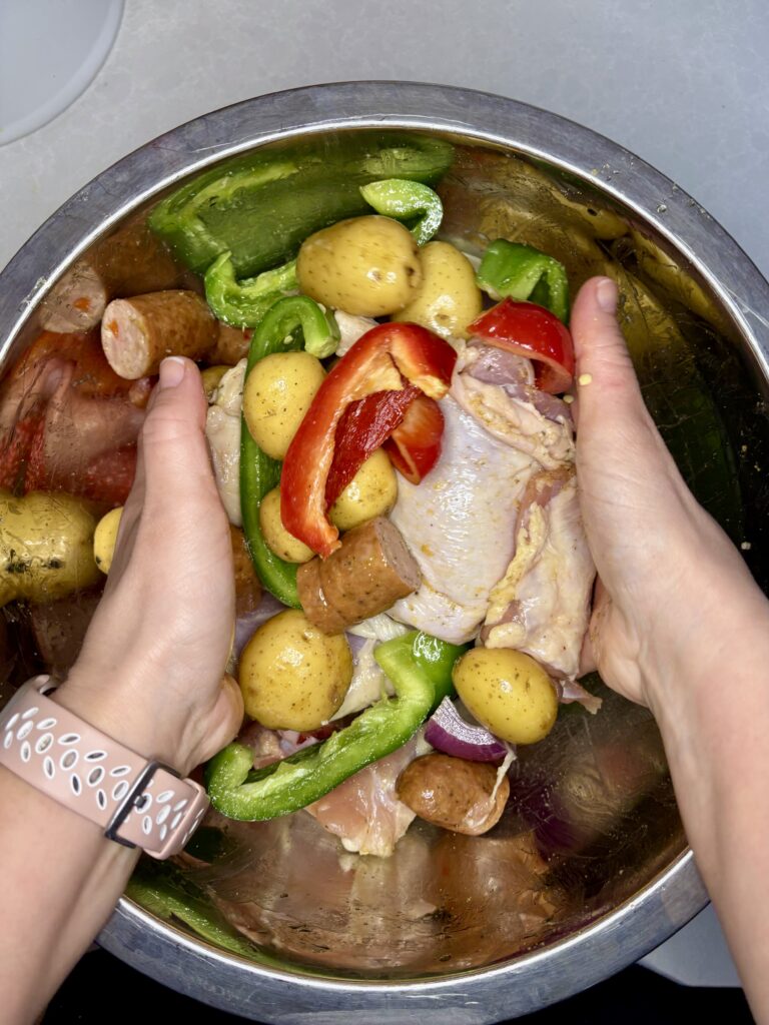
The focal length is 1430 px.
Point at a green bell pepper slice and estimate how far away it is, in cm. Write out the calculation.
Location: (258, 464)
Edge pixels: (261, 582), (292, 295)
Apparent size = √((292 - 261)² + (582 - 295)²) = 289 px
Physical size ≈ 11.8 cm
Distance = focal length · physical size / apparent size = 1430 · 11.8 / 289 = 58.4 cm
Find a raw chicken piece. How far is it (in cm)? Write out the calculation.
Location: (461, 527)
Edge pixels: (440, 636), (455, 379)
Apparent size = √((455 - 440)² + (636 - 379)²) = 257 px
Physical size ≈ 10.5 cm
Distance = focal length · physical size / apparent size = 1430 · 10.5 / 257 = 58.4 cm
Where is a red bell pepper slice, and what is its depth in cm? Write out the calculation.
Location: (330, 407)
Edge pixels: (283, 524), (417, 325)
Apparent size = √((417 - 283)² + (524 - 325)²) = 240 px
Physical size ≈ 9.4 cm
Distance = focal length · physical size / apparent size = 1430 · 9.4 / 240 = 56.0 cm
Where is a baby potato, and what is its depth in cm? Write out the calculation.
Location: (360, 266)
Edge pixels: (296, 266), (420, 266)
Apparent size = 420 - 296 = 124 px
Physical size ≈ 4.9 cm
Distance = focal length · physical size / apparent size = 1430 · 4.9 / 124 = 56.5 cm
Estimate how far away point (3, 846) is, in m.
0.495
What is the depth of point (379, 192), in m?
0.578
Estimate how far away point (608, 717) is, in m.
0.609
